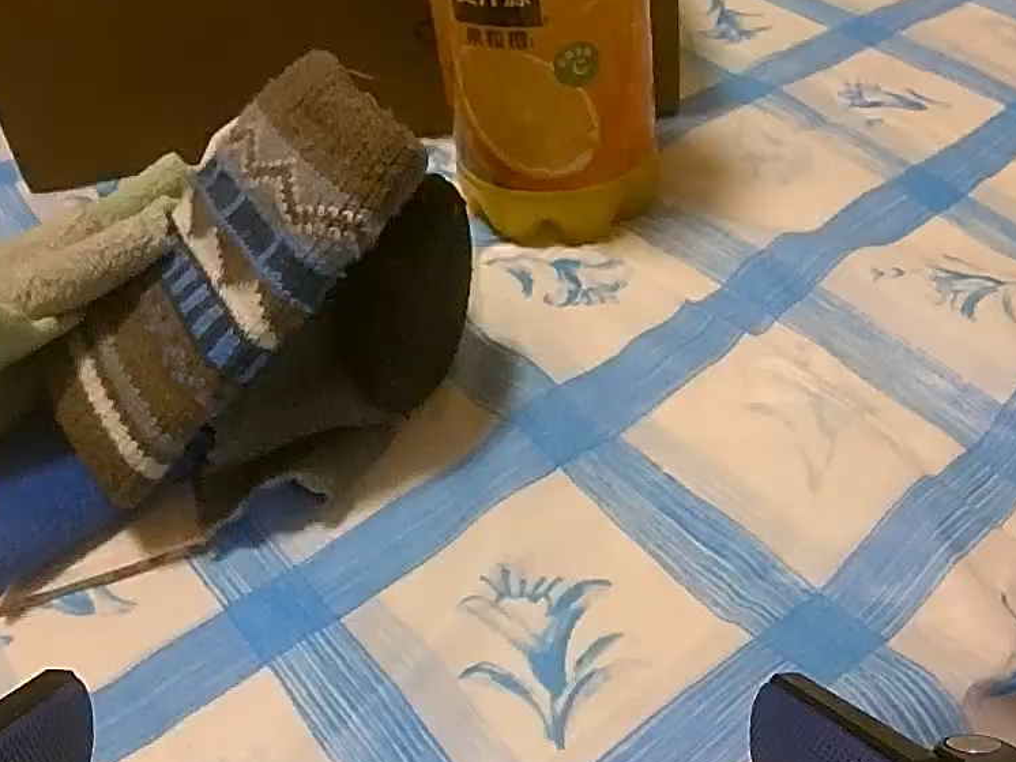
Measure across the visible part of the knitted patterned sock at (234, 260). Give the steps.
Actual span ≈ 14.1 cm
Opposite edges: (75, 452), (371, 97)
Span in the image = sqrt((371 - 75)^2 + (452 - 97)^2) = 462 px
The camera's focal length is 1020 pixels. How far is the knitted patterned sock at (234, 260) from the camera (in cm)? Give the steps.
Depth = focal length * actual span / span in the image = 1020 * 14.1 / 462 = 31.1 cm
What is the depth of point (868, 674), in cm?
25.2
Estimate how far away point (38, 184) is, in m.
0.50
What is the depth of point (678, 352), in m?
0.35
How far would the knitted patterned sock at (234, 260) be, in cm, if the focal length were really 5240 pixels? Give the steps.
Depth = focal length * actual span / span in the image = 5240 * 14.1 / 462 = 159.9 cm
